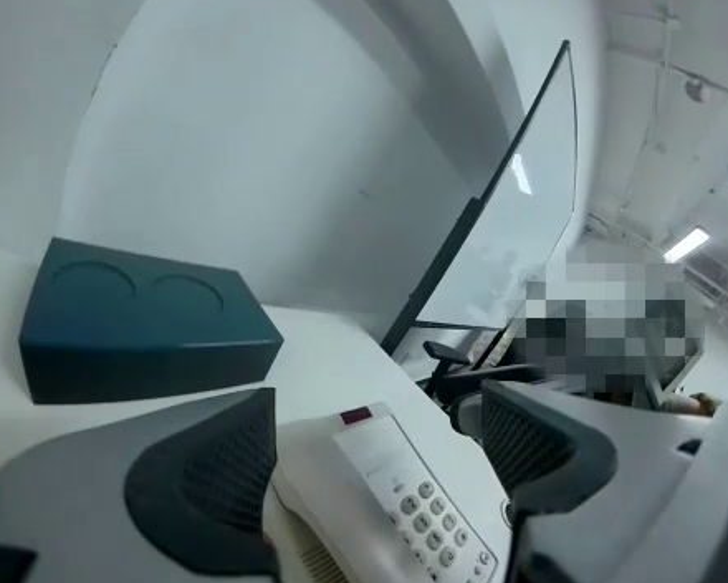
Next: the spot at (359, 446) or the spot at (571, 197), which is closer to the camera?
[a] the spot at (571, 197)
[b] the spot at (359, 446)
b

please estimate depth for the spot at (571, 260)
[a] 134.9 inches
[b] 30.1 inches
[c] 63.7 inches
[d] 14.2 inches
a

If I'm looking through this camera, how far away is the spot at (356, 436)?
[a] 17.9 inches
[b] 8.2 inches
b

Depth estimate for the spot at (421, 461), please.
[a] 17.7 inches
[b] 3.9 inches
[c] 8.4 inches
c

Is the spot at (197, 395) out past 5 inches from the camera?
[a] Yes
[b] No
a

Give the depth of the spot at (599, 153) relative to the camera.
[a] 115.5 inches
[b] 68.9 inches
b

What's the as-the-crow-flies distance from the spot at (197, 395) to the spot at (356, 436)?
[a] 13.6 inches
[b] 6.4 inches
b

